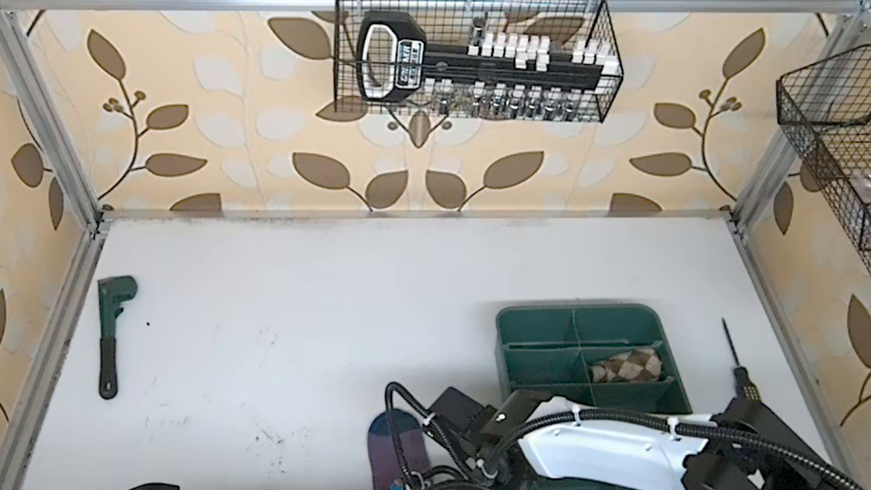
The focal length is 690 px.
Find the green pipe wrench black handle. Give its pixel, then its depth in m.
(110, 289), 1.104 m
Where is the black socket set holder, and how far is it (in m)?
(394, 61), 0.851 m
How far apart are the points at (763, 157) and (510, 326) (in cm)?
55.3
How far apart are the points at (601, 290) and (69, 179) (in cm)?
92.1
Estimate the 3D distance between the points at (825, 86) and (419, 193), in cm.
61.7
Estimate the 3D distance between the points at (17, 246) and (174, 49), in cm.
38.2
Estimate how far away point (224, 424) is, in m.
0.97
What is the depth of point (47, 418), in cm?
98.8
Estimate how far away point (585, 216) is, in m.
1.23
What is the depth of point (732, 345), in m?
1.04
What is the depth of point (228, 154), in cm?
115.8
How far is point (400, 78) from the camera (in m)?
0.87
